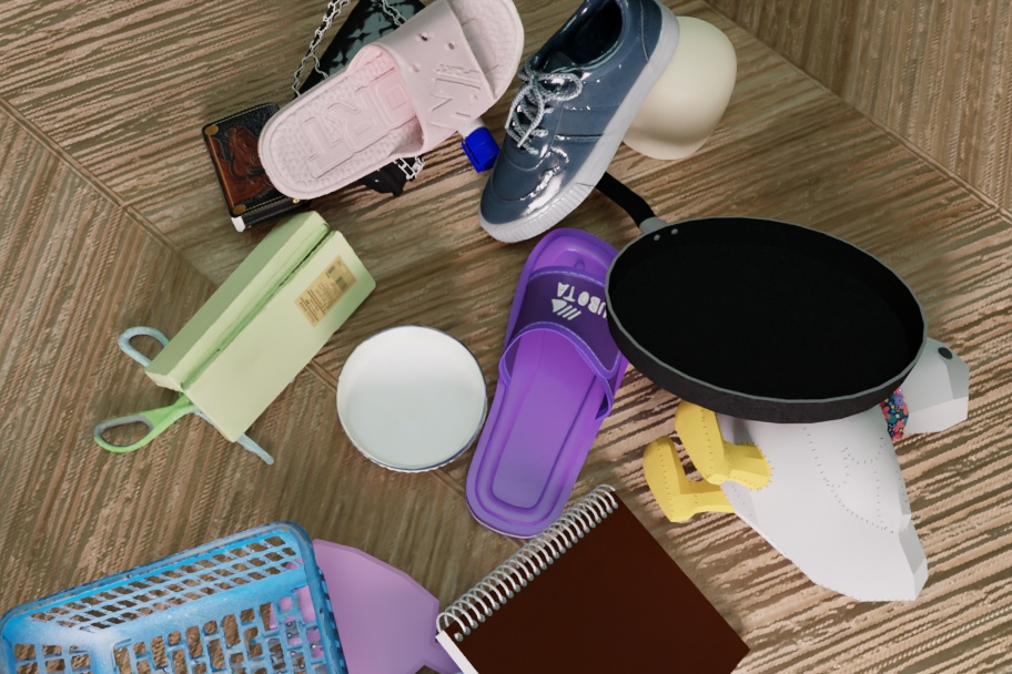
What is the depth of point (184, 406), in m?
0.833
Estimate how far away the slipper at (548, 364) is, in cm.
81.3
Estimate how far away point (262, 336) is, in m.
0.802
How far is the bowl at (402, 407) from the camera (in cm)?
81.7
